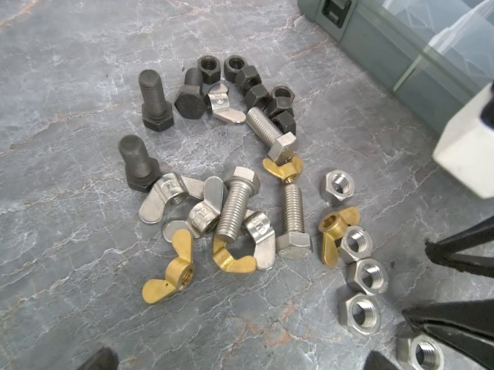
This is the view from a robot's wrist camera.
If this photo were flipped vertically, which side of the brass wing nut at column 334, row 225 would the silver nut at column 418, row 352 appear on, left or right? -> right
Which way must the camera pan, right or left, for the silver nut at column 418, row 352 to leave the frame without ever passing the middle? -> left
